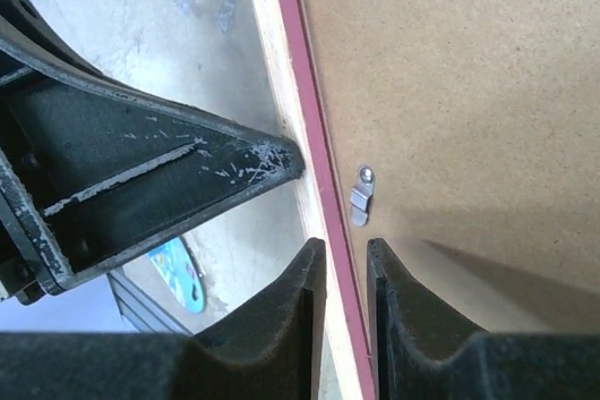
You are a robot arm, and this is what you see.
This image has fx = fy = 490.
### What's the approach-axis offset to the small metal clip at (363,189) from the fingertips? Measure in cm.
2.4 cm

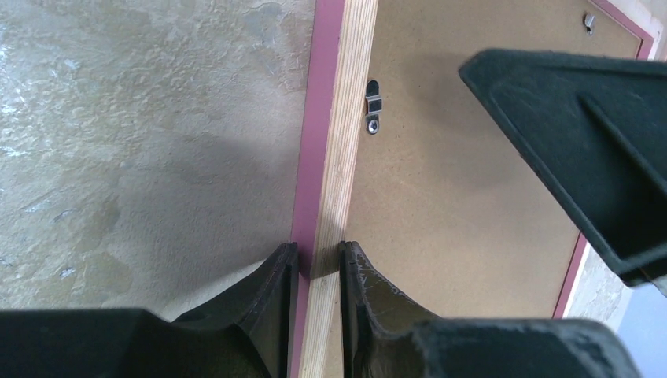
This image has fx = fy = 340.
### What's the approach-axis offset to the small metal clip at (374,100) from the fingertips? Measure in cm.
4.9 cm

